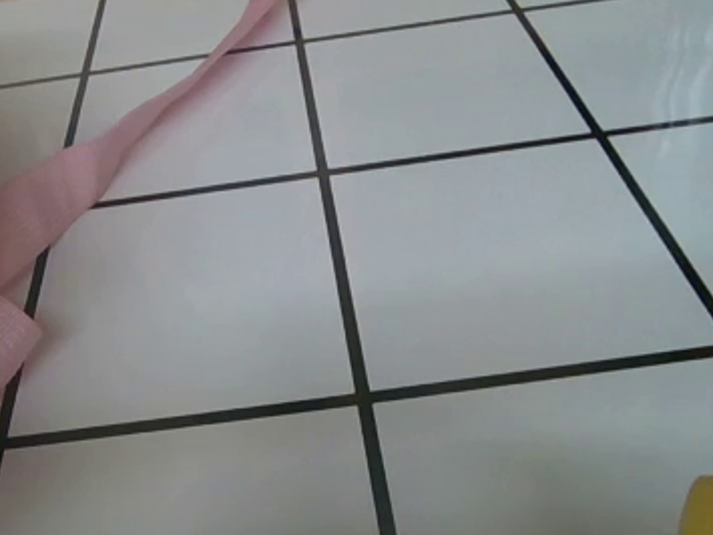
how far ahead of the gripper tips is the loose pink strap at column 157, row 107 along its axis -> About 24.8 cm.
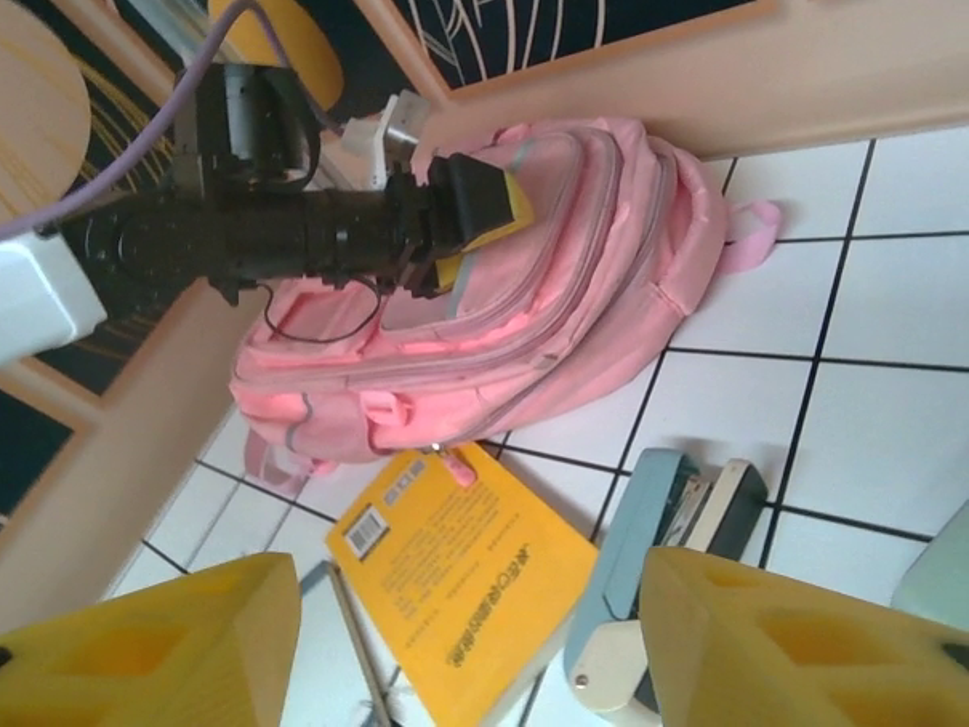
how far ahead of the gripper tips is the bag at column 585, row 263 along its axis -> About 34.7 cm.
